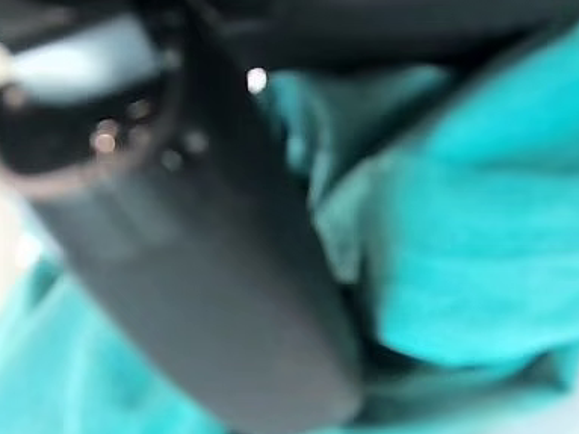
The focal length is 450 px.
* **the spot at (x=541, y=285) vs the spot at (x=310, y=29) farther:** spot at (x=541, y=285)
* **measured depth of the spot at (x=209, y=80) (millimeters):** 62
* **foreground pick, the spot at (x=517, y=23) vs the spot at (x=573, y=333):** spot at (x=517, y=23)
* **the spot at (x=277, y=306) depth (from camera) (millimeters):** 79
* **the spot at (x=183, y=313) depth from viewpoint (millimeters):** 74
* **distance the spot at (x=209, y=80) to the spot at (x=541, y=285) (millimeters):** 73
